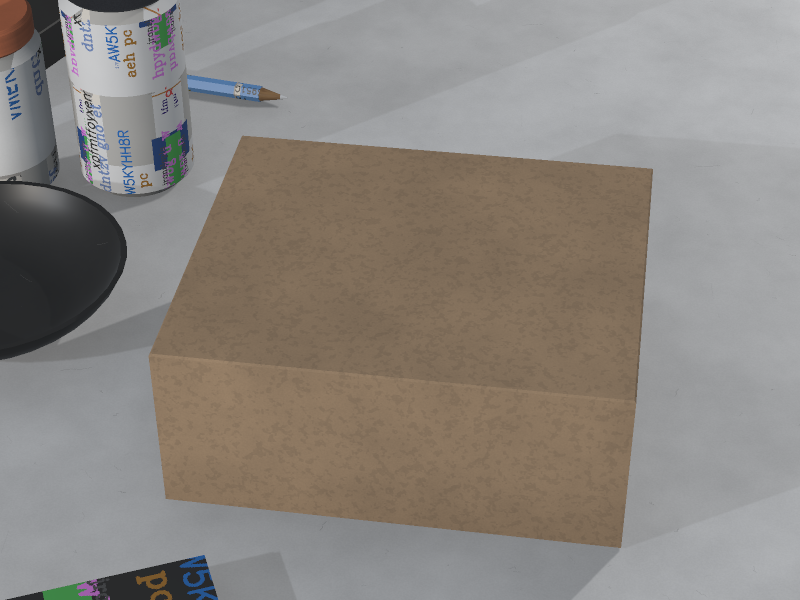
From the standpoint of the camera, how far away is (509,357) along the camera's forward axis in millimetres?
702

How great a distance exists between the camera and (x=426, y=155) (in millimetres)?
821

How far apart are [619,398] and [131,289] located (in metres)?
0.298

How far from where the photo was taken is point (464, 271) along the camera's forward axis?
29.46 inches

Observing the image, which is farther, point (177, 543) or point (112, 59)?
point (112, 59)

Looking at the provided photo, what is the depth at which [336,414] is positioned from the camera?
709 mm

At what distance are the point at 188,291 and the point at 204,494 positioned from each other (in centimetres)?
8.9

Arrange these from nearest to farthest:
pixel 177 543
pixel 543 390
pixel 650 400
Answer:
pixel 543 390 → pixel 177 543 → pixel 650 400

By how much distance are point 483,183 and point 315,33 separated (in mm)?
317

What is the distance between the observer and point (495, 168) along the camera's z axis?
0.812 metres

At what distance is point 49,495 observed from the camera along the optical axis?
0.758 m

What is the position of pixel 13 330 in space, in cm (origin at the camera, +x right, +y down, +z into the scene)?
(-18.8, 1.5, 84.3)

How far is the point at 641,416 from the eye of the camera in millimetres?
797

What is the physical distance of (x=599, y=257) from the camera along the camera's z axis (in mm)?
756

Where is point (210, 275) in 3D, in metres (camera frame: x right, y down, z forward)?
(-0.082, -0.011, 0.747)

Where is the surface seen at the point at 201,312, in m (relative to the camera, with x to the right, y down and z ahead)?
(-0.083, 0.005, 0.726)

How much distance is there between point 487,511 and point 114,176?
315 millimetres

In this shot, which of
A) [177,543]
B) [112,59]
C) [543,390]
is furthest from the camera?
[112,59]

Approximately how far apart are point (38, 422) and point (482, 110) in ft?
1.136

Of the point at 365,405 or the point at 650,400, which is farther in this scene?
the point at 650,400

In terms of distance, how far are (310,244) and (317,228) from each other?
0.041 ft

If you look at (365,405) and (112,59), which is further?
(112,59)

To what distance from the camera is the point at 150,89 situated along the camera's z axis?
2.944 feet
